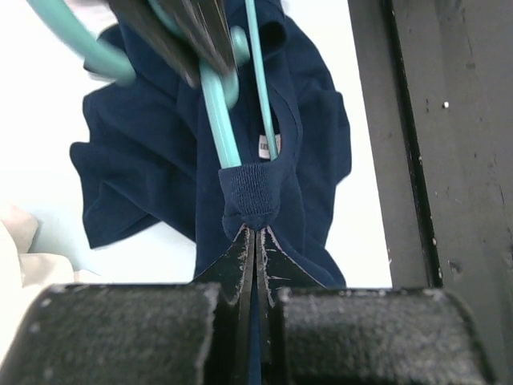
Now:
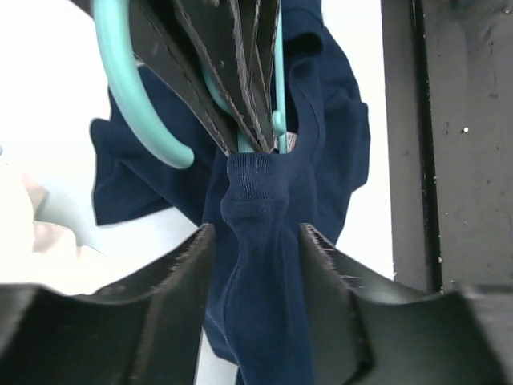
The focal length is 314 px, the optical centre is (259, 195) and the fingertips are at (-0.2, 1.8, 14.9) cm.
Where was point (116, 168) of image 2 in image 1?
[101, 189]
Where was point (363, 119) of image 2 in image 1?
[339, 108]
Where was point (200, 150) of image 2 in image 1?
[181, 162]
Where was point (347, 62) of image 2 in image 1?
[316, 50]
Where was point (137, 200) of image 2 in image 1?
[126, 219]
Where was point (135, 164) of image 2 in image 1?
[118, 184]
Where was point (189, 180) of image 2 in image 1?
[174, 193]
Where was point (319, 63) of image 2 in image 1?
[287, 55]
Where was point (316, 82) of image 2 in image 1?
[286, 75]
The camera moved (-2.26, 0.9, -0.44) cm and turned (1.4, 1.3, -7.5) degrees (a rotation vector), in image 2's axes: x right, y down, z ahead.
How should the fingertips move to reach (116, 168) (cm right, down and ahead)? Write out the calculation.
Same point in image 1: (101, 189)
Lens distortion: small
Without the rotation = (101, 189) rotated by (-1.4, -1.3, 7.5) degrees = (94, 175)
Disparity in x = 94 - 116 = -22 px
Pixels from centre = 94 - 259 = -165 px
Depth = (focal length * move right - pixels from centre * move ahead) / disparity = (314 * (-2.26) - (-165) * (-0.44)) / (-22) = (-709.64 - 72.6) / (-22) = -782.24 / (-22) = 35.6 cm
Right of the camera = (x - centre x) * depth / focal length = (116 - 259) * 35.6 / 314 = -16.2 cm
Down from the camera = (y - centre y) * depth / focal length = (168 - 195) * 35.6 / 314 = -3.1 cm
From the fingertips = (right, down, depth) - fingertips = (-16.2, -3.1, 35.6) - (-0.2, 1.8, 14.9) = (-16.0, -4.9, 20.7) cm
Is that point where the fingertips would close? no
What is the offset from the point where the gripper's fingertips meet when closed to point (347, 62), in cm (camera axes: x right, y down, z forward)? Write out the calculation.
Same point in image 1: (316, 50)
Lens distortion: small
Without the rotation = (316, 50) rotated by (-1.4, -1.3, 7.5) degrees = (326, 68)
Disparity in x = 326 - 347 = -21 px
Pixels from centre = 326 - 259 = 67 px
Depth = (focal length * move right - pixels from centre * move ahead) / disparity = (314 * (-2.26) - 67 * (-0.44)) / (-21) = (-709.64 - (-29.48)) / (-21) = -680.16 / (-21) = 32.4 cm
Right of the camera = (x - centre x) * depth / focal length = (347 - 259) * 32.4 / 314 = 9.1 cm
Down from the camera = (y - centre y) * depth / focal length = (62 - 195) * 32.4 / 314 = -13.7 cm
From the fingertips = (right, down, depth) - fingertips = (9.1, -13.7, 32.4) - (-0.2, 1.8, 14.9) = (9.3, -15.5, 17.5) cm
Is that point where the fingertips would close? no
